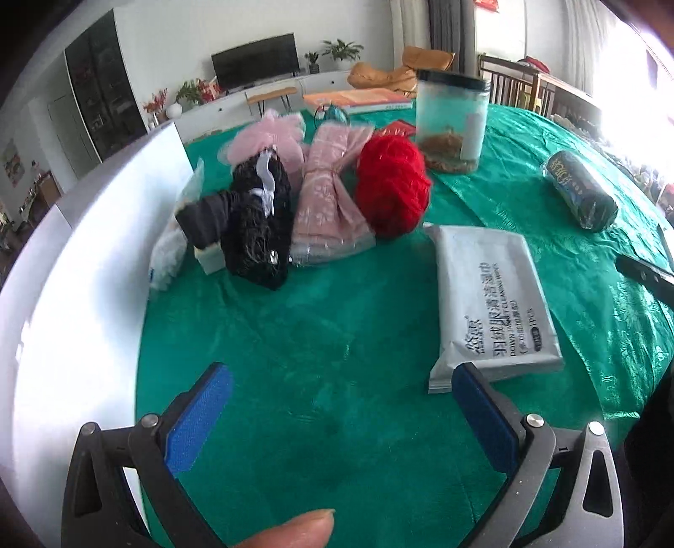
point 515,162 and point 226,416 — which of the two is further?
point 515,162

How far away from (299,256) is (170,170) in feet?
0.834

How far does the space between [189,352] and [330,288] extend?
11.4 cm

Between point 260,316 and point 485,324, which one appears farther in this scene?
point 260,316

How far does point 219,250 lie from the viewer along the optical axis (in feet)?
0.631

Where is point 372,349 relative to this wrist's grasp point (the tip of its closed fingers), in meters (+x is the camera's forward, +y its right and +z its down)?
(0.022, 0.019, -0.001)

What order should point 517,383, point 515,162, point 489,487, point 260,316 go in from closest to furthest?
point 489,487, point 517,383, point 260,316, point 515,162

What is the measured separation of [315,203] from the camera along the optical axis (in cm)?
19.4

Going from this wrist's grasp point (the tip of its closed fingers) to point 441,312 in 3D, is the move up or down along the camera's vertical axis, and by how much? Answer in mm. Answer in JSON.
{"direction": "up", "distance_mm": 24}

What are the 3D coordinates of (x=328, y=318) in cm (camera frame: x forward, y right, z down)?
(16.8, -0.8, 1.7)

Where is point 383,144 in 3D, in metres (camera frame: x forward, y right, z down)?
(0.193, 0.036, -0.125)

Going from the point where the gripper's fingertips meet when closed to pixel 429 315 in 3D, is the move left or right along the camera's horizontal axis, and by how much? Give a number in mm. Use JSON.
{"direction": "right", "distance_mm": 57}

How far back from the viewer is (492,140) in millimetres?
339

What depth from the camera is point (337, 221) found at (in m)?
0.190

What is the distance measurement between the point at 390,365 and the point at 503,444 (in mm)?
88

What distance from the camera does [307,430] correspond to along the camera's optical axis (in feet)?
0.416

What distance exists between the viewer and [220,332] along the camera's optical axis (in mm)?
170

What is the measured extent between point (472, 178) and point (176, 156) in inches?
15.84

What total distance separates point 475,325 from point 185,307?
0.683ft

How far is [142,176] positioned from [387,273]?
0.269 m

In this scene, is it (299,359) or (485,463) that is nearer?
(485,463)

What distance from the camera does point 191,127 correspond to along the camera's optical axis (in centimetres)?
210.9

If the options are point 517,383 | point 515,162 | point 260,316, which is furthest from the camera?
point 515,162

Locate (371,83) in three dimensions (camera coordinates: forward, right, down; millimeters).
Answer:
(1529, 234, -1628)

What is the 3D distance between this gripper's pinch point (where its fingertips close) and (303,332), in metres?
0.042

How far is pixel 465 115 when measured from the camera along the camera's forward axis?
204 millimetres

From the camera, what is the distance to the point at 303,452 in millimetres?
119
